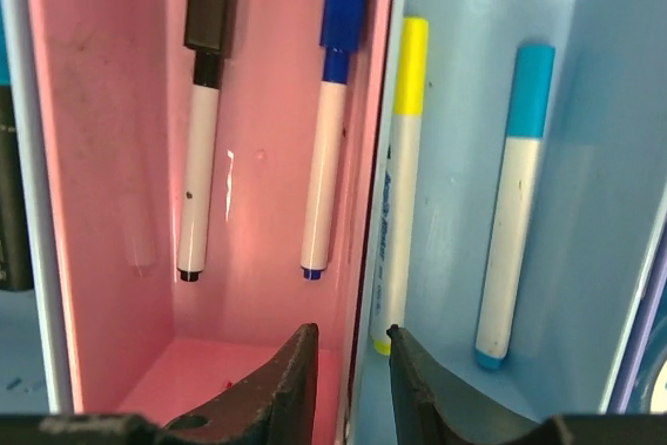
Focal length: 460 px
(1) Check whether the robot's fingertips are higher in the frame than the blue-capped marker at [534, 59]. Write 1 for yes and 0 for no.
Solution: 0
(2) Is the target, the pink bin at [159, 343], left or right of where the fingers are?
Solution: left
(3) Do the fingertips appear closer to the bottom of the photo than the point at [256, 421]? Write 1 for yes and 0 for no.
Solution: 0
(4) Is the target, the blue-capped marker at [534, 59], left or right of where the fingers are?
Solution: right
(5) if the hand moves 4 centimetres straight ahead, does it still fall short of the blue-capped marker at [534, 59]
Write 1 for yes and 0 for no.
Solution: 1
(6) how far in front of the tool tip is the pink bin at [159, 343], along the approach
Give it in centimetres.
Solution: 1.0 centimetres
